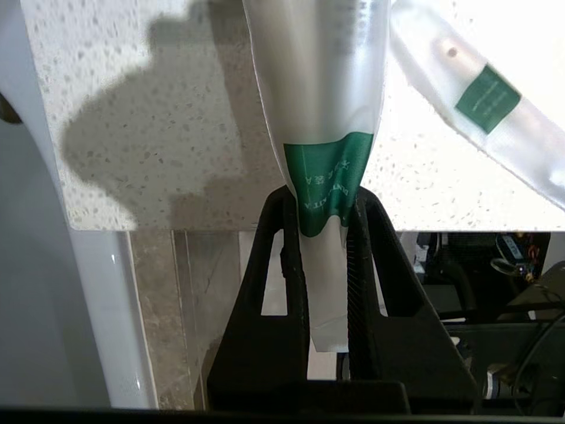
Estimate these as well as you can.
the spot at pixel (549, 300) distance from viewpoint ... 40 centimeters.
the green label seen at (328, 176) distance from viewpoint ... 11 centimeters.
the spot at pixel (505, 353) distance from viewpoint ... 37 centimeters.
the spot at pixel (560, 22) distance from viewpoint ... 21 centimeters.
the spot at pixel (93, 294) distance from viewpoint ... 55 centimeters.
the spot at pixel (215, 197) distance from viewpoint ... 25 centimeters.
